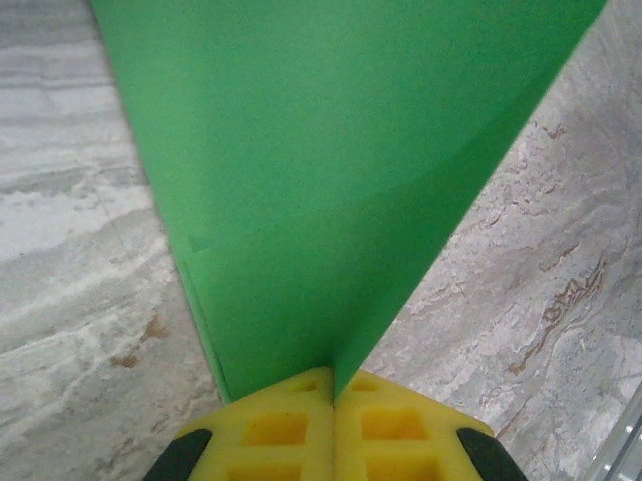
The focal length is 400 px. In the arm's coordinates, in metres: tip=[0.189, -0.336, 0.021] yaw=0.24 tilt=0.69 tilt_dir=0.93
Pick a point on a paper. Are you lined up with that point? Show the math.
Paper: at (319, 139)
Going straight down, the gripper lands at: (316, 379)
Offset right in the picture ≈ -0.006 m
Offset up in the picture ≈ 0.057 m
Picture right, in the arm's axes = (cos(yaw), sin(yaw)) = (cos(0.24), sin(0.24)) = (0.971, 0.238)
Picture up, in the arm's axes = (-sin(yaw), cos(yaw)) = (-0.238, 0.971)
Move = offset right × picture right + offset up × picture up = -0.006 × (0.971, 0.238) + 0.057 × (-0.238, 0.971) = (-0.019, 0.054) m
Goal = tip + move = (0.189, -0.336) + (-0.019, 0.054) = (0.170, -0.282) m
Length of the move = √((-0.019)² + 0.054²) = 0.057 m
Lined up (within 0.02 m)? 0.057 ≥ 0.02, so no
